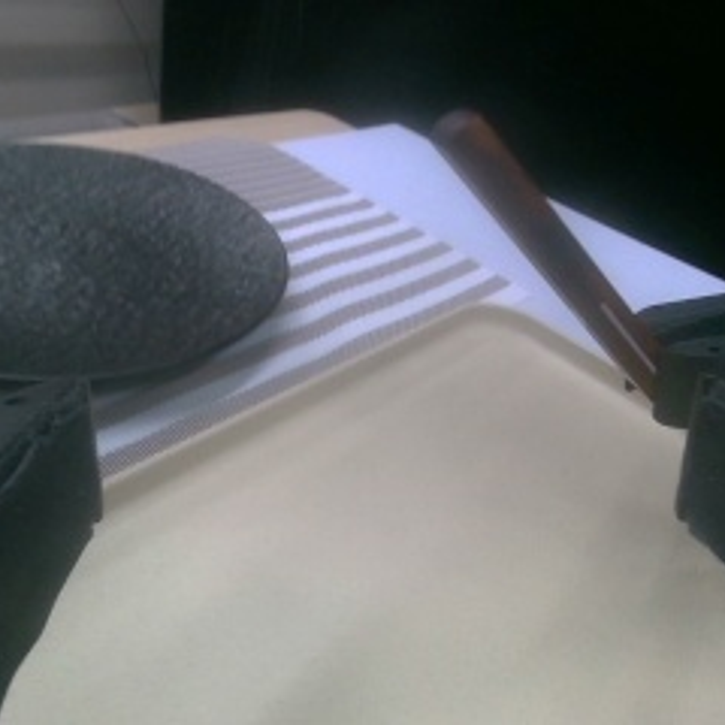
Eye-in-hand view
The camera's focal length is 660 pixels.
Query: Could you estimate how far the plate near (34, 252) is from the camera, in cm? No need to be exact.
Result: about 31cm
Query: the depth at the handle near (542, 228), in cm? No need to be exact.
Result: about 15cm
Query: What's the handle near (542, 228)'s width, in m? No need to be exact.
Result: about 0.01m
